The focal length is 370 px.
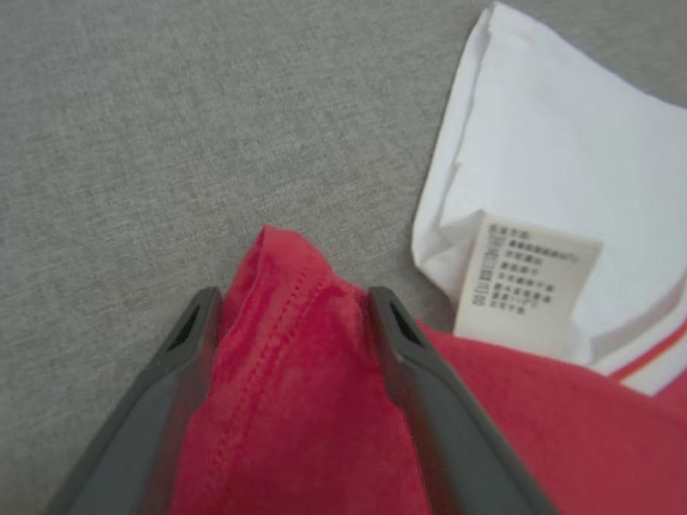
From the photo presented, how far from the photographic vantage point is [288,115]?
0.115 meters

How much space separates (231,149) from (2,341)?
3.03 inches

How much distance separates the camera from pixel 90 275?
0.089 m

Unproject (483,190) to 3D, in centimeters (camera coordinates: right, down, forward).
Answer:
(4.4, -2.1, 12.1)

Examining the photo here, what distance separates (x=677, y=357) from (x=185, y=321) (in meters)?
0.140

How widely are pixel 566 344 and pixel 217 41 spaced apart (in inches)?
5.48

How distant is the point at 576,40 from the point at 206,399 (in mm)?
197

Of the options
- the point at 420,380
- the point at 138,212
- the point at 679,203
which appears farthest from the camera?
the point at 679,203

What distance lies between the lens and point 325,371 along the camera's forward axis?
0.091 meters

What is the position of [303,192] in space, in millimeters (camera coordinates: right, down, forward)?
(-12, -19, 109)

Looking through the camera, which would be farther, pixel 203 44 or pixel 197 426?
pixel 203 44

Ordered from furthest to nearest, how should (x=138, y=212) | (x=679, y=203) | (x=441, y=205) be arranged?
1. (x=679, y=203)
2. (x=441, y=205)
3. (x=138, y=212)

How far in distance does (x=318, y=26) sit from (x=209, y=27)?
38mm

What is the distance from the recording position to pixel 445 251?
106 mm

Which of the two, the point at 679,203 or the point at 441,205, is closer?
the point at 441,205

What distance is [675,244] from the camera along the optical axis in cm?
13.7

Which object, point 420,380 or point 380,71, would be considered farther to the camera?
point 380,71

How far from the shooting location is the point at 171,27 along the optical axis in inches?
4.55

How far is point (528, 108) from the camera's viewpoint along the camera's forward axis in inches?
5.33

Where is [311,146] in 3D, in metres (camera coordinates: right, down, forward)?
(-0.010, -0.034, 0.114)

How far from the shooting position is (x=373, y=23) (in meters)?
0.134

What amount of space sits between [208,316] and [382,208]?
6.0 centimetres

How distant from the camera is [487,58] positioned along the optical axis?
135 millimetres
